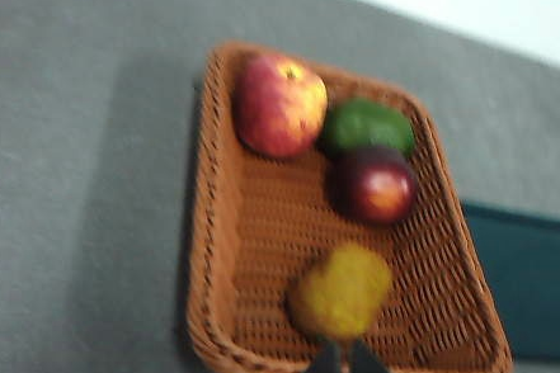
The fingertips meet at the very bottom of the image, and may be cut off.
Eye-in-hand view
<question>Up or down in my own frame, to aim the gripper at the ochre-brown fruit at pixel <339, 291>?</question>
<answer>down</answer>
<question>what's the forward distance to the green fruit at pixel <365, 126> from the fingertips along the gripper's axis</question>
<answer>about 34.7 centimeters</answer>
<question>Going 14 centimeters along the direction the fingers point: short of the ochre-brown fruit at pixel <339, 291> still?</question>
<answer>yes</answer>
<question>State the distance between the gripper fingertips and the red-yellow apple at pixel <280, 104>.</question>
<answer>about 31.6 centimeters</answer>
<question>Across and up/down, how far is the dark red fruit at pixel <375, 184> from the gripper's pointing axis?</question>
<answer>right by 2.0 centimeters / down by 5.0 centimeters</answer>
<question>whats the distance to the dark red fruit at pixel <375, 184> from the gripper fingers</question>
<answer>about 29.9 centimeters</answer>
